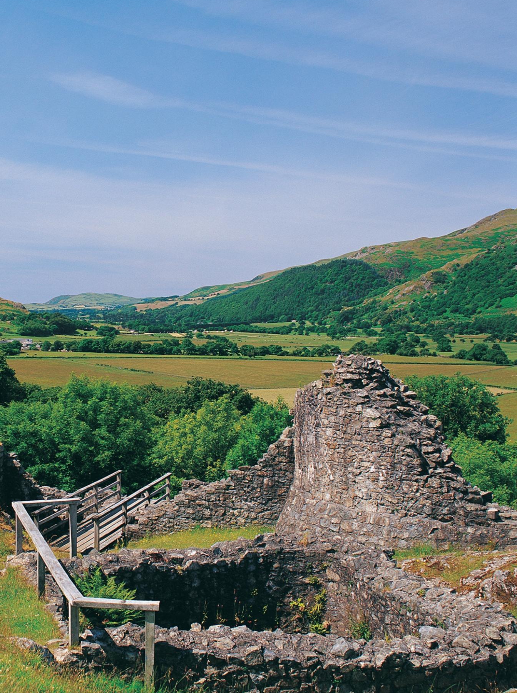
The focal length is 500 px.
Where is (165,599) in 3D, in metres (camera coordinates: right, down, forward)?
(-1.71, 4.66, 9.20)

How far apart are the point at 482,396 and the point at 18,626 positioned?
44863 millimetres

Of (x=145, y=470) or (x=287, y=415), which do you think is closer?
(x=145, y=470)

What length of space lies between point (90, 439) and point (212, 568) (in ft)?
61.6

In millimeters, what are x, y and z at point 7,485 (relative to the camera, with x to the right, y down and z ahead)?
(-8260, 4608, 16461)

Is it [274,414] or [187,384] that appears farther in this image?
[187,384]

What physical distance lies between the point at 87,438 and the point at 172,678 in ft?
73.0

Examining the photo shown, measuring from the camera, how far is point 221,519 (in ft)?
54.0

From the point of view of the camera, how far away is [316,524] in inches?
507

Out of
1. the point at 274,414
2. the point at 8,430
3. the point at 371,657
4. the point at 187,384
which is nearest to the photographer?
the point at 371,657

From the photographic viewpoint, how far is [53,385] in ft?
197

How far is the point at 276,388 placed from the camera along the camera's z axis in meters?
71.1

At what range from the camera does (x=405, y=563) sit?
10.5 metres

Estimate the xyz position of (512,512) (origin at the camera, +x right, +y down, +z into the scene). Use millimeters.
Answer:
(5855, 3847, 11628)

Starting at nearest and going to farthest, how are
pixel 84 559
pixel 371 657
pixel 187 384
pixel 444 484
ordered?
pixel 371 657
pixel 84 559
pixel 444 484
pixel 187 384

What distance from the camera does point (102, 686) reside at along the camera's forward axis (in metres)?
5.29

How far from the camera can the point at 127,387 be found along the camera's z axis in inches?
1266

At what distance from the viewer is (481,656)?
643cm

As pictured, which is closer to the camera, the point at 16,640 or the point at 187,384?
the point at 16,640

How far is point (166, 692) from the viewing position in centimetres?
557

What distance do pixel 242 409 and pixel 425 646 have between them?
1913 inches

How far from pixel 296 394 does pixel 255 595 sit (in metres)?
6.16

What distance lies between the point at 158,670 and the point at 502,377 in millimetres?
79429
